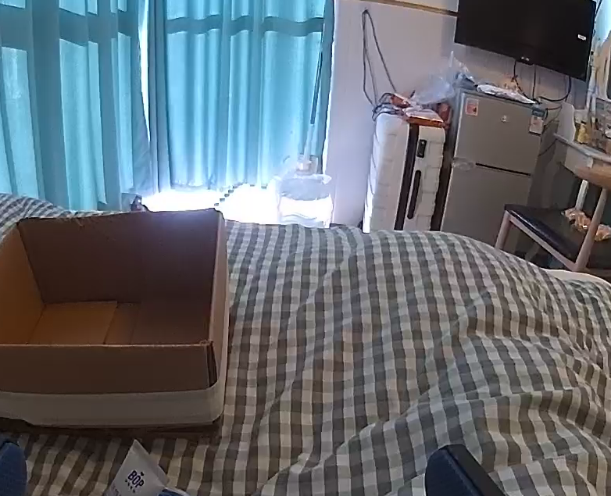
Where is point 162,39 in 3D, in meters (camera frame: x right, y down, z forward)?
(-0.680, -1.080, 2.217)

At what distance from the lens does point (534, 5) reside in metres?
1.926

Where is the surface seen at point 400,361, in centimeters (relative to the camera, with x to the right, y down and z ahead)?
(8.2, 9.4, 39.7)

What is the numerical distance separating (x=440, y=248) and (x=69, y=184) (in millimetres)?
1540

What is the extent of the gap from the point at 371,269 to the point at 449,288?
0.086 m

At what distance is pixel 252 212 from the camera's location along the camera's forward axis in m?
2.056

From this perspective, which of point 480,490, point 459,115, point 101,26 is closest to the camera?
point 480,490

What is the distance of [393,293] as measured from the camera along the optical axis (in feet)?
1.545

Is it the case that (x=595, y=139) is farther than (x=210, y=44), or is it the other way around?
(x=210, y=44)

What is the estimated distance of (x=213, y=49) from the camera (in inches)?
89.97

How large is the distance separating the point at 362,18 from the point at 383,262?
1978 millimetres

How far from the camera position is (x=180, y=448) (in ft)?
1.179

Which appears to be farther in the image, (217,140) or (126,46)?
(217,140)

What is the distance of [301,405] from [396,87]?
83.02 inches

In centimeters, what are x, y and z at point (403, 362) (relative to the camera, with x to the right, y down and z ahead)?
(8.5, 9.5, 39.7)

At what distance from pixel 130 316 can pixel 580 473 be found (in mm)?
434

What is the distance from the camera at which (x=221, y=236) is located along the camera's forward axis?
422 millimetres

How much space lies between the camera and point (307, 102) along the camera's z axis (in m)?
2.410

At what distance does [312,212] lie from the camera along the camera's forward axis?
1.862 m

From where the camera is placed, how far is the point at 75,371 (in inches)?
11.77

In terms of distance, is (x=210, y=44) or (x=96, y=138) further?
(x=210, y=44)

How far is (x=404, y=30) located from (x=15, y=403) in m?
2.268

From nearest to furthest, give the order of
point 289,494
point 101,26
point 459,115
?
1. point 289,494
2. point 101,26
3. point 459,115
